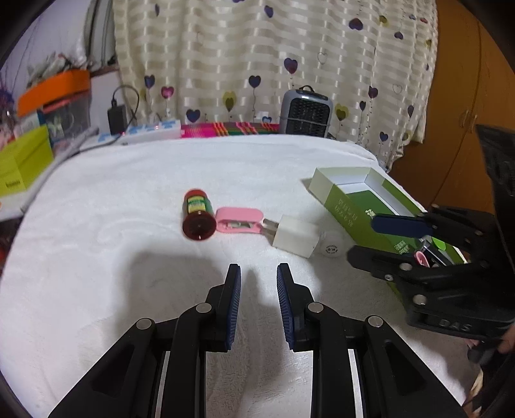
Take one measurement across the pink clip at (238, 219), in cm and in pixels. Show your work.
Physical size ≈ 2.5 cm
Edge pixels: (238, 232), (239, 207)
Apparent size = √((239 - 238)² + (232 - 207)²) = 25 px
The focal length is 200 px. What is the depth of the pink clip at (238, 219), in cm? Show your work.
Distance from the camera = focal length · physical size / apparent size = 200 · 2.5 / 25 = 20.0 cm
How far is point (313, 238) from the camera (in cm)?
17.0
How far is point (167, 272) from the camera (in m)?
0.154
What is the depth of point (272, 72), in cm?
53.1
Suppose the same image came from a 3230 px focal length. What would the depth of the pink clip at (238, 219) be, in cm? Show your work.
Distance from the camera = focal length · physical size / apparent size = 3230 · 2.5 / 25 = 323.0 cm
